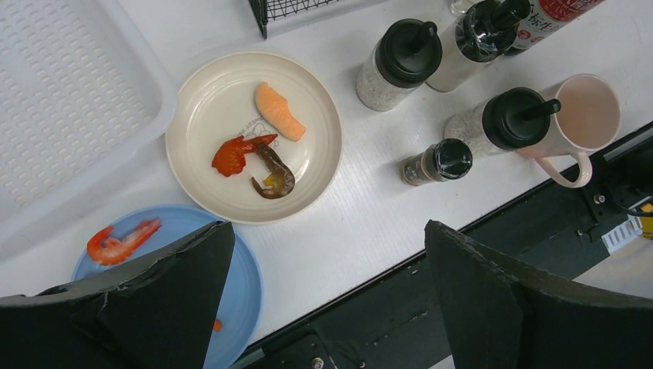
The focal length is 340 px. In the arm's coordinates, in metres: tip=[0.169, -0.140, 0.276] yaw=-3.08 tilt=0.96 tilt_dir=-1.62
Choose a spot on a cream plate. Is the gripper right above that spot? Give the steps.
Cream plate: at (219, 115)
Spot straight below the gripper: (297, 218)
Error right in the picture ≈ -0.095 m
Error up in the picture ≈ 0.121 m
Picture right, in the arm's axes = (cos(yaw), sin(yaw)) = (cos(-3.08), sin(-3.08)) = (-0.998, -0.062)
Picture up, in the arm's axes = (-sin(yaw), cos(yaw)) = (0.062, -0.998)
Move = error right × picture right + error up × picture up = -0.095 × (-0.998, -0.062) + 0.121 × (0.062, -0.998) = (0.102, -0.115) m
New position = tip + move = (0.169, -0.140) + (0.102, -0.115) = (0.271, -0.255) m
Length of the move = √(0.102² + (-0.115)²) = 0.154 m
Lined up (within 0.02 m)? 0.154 ≥ 0.02, so no
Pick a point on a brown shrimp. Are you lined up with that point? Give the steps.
Brown shrimp: at (279, 180)
Spot straight below the gripper: (297, 218)
Error right in the picture ≈ -0.021 m
Error up in the picture ≈ 0.045 m
Picture right, in the arm's axes = (cos(yaw), sin(yaw)) = (cos(-3.08), sin(-3.08)) = (-0.998, -0.062)
Picture up, in the arm's axes = (-sin(yaw), cos(yaw)) = (0.062, -0.998)
Move = error right × picture right + error up × picture up = -0.021 × (-0.998, -0.062) + 0.045 × (0.062, -0.998) = (0.024, -0.044) m
New position = tip + move = (0.169, -0.140) + (0.024, -0.044) = (0.193, -0.184) m
Length of the move = √(0.024² + (-0.044)²) = 0.050 m
Lined up (within 0.02 m)? 0.050 ≥ 0.02, so no
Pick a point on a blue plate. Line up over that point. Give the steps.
Blue plate: at (182, 218)
Spot straight below the gripper: (297, 218)
Error right in the picture ≈ -0.130 m
Error up in the picture ≈ -0.001 m
Picture right, in the arm's axes = (cos(yaw), sin(yaw)) = (cos(-3.08), sin(-3.08)) = (-0.998, -0.062)
Picture up, in the arm's axes = (-sin(yaw), cos(yaw)) = (0.062, -0.998)
Move = error right × picture right + error up × picture up = -0.130 × (-0.998, -0.062) + (-0.001) × (0.062, -0.998) = (0.130, 0.009) m
New position = tip + move = (0.169, -0.140) + (0.130, 0.009) = (0.299, -0.131) m
Length of the move = √(0.130² + 0.009²) = 0.130 m
Lined up before the move (within 0.02 m)? 0.130 ≥ 0.02, so no
